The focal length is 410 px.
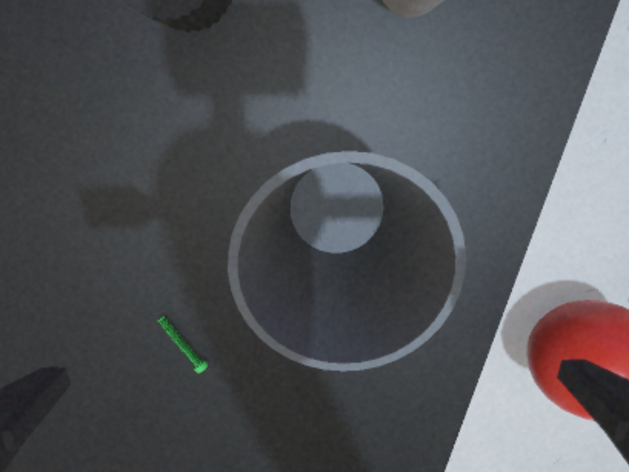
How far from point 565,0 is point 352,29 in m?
0.086

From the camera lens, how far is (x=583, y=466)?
25.3 cm

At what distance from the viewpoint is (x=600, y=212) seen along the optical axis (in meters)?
0.202

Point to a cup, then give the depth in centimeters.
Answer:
(346, 260), 19.7 centimeters

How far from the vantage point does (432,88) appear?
18.5cm

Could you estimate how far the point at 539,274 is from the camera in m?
0.213

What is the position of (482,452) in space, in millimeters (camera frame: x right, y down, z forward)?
(105, 137, 250)

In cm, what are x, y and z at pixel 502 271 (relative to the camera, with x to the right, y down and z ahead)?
(9.6, 1.9, 21.1)

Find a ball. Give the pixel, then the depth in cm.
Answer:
(599,343), 17.3 cm

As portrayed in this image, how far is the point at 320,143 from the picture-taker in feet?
0.633

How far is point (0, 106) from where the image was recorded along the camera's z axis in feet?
0.624

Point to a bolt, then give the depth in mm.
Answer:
(183, 345), 222 mm

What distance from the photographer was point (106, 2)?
0.581ft

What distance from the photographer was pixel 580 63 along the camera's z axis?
18.2cm
